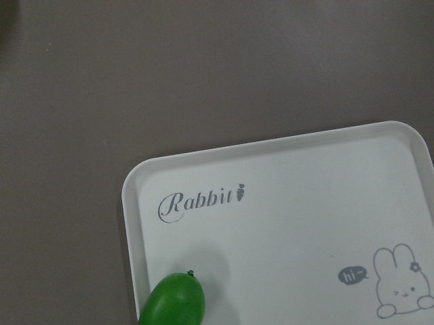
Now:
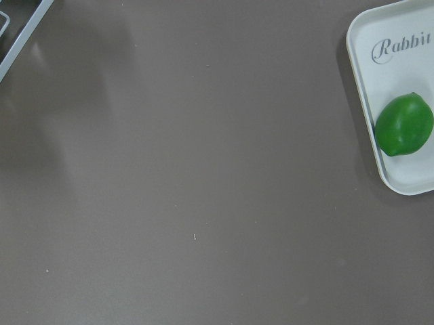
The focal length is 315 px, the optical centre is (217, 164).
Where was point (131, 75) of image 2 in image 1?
out of view
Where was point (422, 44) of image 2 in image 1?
[221, 203]
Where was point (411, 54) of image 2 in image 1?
[206, 214]
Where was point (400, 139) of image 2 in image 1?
out of view
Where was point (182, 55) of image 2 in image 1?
out of view
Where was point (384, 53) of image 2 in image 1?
[174, 209]
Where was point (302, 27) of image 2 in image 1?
[78, 168]
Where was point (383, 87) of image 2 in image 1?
[168, 253]
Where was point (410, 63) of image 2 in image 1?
[205, 226]
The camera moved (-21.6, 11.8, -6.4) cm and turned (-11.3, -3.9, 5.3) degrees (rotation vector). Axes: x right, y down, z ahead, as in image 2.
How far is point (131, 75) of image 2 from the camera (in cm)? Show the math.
Same point in image 1: out of view, so can't triangulate
Estimated depth ~ 38.1 cm
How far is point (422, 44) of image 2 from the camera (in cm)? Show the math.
Same point in image 1: (221, 203)
Lens distortion: small
Corrected for the turn = (221, 203) rotated by (11.3, 3.9, -5.3) degrees = (243, 139)
Shift in x = 243 - 422 = -179 px
Pixels from centre = 243 - 217 = 26 px
Depth = (focal length * move right - pixels from centre * move ahead) / shift = (315 * (-21.6) - 26 * (-6.4)) / (-179) = (-6804 - (-166.4)) / (-179) = -6637.6 / (-179) = 37.1 cm
